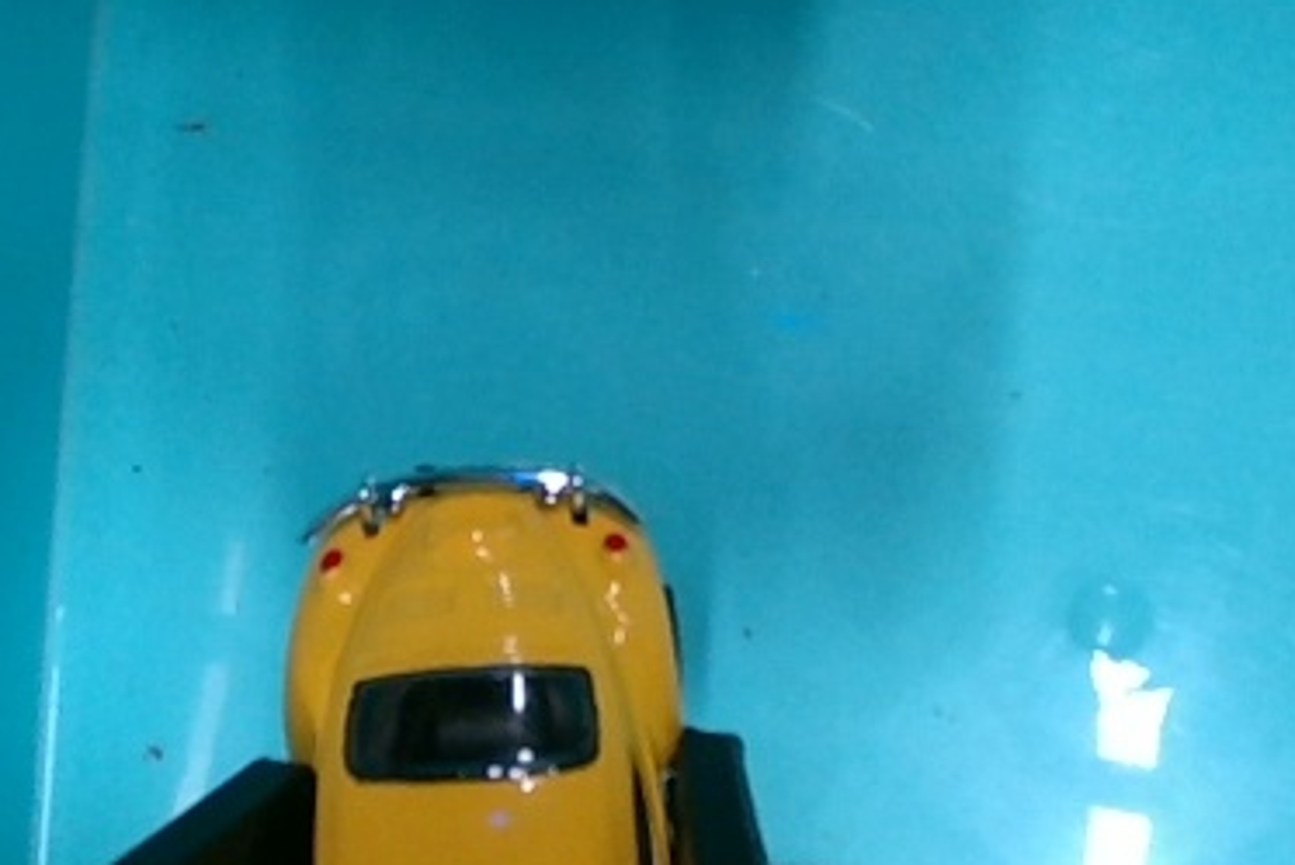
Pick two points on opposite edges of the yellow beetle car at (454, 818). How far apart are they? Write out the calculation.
Real size ≈ 3.6 cm
Edges: (318, 825), (664, 808)
Size in pixels = √((664 − 318)² + (825 − 808)²) = 346 px
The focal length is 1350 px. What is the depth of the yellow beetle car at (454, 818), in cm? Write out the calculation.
Distance from the camera = focal length × real size ÷ size in pixels = 1350 × 3.6 ÷ 346 = 14.0 cm
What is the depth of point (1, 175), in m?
0.180
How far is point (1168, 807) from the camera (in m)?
0.176
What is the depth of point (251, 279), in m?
0.196
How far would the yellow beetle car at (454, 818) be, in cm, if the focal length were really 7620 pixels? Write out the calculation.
Distance from the camera = focal length × real size ÷ size in pixels = 7620 × 3.6 ÷ 346 = 79.3 cm
